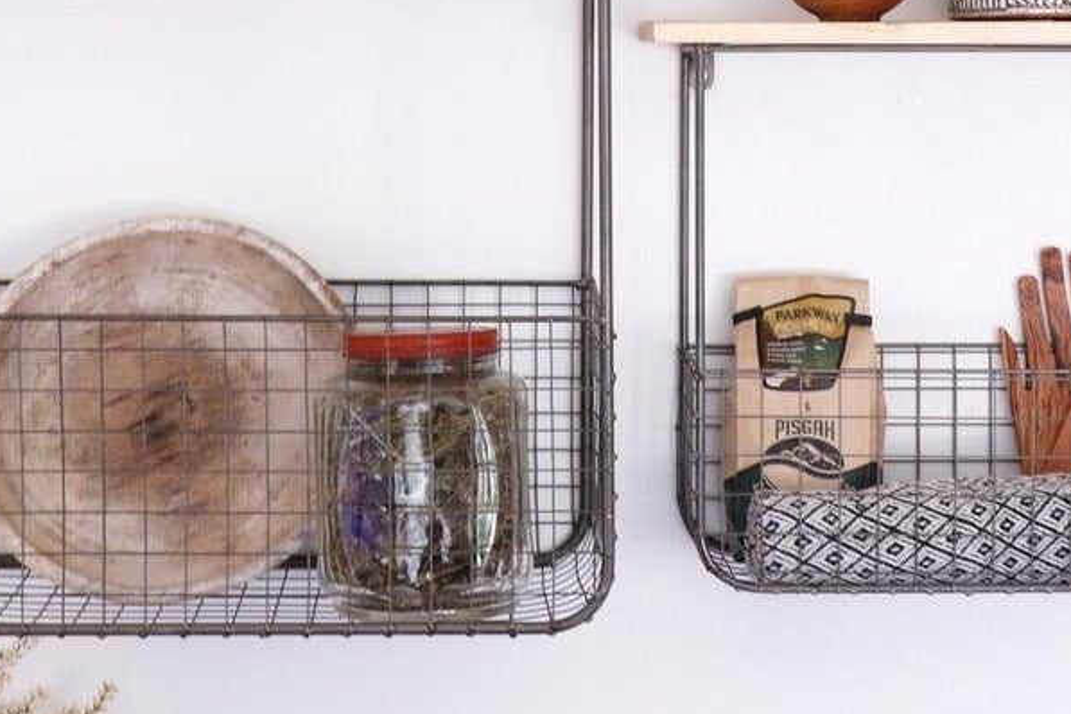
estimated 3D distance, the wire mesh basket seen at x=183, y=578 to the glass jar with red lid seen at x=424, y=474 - 0.2 metres
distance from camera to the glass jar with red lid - 1.7 metres
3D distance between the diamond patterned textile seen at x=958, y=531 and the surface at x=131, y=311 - 0.5 metres
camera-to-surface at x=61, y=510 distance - 1.8 metres
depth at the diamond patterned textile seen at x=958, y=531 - 1.7 metres
